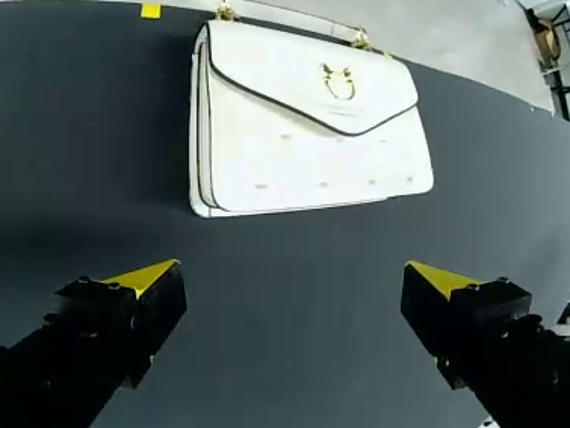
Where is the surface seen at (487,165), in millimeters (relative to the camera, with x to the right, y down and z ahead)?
(329, -66, 442)

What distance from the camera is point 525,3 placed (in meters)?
3.06

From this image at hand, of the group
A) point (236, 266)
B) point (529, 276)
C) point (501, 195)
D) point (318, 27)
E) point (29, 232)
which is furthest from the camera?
point (529, 276)

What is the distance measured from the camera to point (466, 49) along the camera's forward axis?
1954 mm

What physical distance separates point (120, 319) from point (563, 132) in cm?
129.0

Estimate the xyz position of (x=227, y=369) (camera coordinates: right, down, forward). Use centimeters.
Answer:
(-4.7, 13.1, 24.2)

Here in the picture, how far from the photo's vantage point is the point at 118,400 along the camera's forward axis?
0.650ft

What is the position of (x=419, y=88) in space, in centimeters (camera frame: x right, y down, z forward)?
(17.3, -15.5, 36.0)

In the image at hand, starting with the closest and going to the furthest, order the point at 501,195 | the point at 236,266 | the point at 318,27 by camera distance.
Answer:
1. the point at 236,266
2. the point at 318,27
3. the point at 501,195

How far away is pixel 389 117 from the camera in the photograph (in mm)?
239

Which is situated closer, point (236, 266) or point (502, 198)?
point (236, 266)

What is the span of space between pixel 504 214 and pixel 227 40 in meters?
0.53

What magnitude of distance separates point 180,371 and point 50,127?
0.674 feet

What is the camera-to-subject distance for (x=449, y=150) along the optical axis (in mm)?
386

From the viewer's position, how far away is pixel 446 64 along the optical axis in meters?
1.77

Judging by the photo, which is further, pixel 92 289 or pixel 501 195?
pixel 501 195

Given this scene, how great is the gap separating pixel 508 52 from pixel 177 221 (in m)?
3.72

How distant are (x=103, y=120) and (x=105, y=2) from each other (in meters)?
0.10

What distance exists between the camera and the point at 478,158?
1.402 ft

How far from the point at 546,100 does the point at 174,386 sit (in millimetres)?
4952

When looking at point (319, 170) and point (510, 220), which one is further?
point (510, 220)

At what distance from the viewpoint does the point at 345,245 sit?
0.975ft

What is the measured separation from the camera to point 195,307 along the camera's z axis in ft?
0.76
